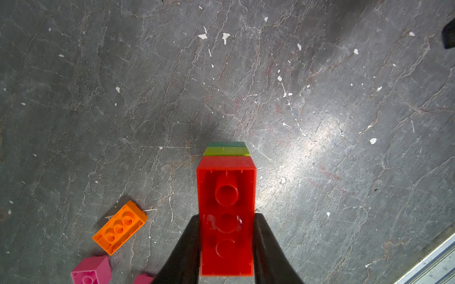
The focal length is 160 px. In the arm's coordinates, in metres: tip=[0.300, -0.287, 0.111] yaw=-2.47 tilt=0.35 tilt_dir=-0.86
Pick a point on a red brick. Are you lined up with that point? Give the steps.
Red brick: pixel (226, 186)
Spot straight below the gripper: (227, 225)
Gap right in the picture ≈ 0.000 m
Gap up in the picture ≈ 0.028 m
Picture right, in the arm's axes = (cos(yaw), sin(yaw)) = (cos(-2.47), sin(-2.47)) = (-0.783, -0.622)
Picture up, in the arm's axes = (-sin(yaw), cos(yaw)) = (0.622, -0.783)
Move = gap right * picture right + gap up * picture up = 0.000 * (-0.783, -0.622) + 0.028 * (0.622, -0.783) = (0.017, -0.022) m
Target = tip + move = (0.300, -0.287) + (0.017, -0.022) = (0.317, -0.309) m
Length of the move = sqrt(0.017^2 + (-0.022)^2) = 0.028 m
Lined up (within 0.02 m)? 0.028 >= 0.02, so no
